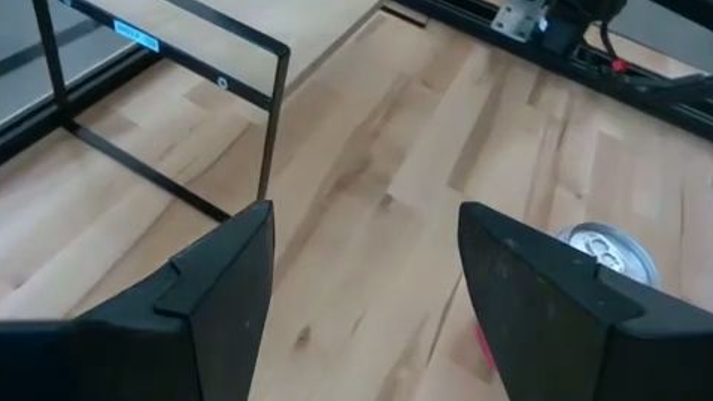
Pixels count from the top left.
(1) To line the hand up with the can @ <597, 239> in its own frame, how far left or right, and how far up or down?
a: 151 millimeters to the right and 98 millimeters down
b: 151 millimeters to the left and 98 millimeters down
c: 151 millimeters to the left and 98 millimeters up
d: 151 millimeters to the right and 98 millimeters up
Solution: a
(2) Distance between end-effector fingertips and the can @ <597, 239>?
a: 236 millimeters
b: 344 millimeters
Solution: a
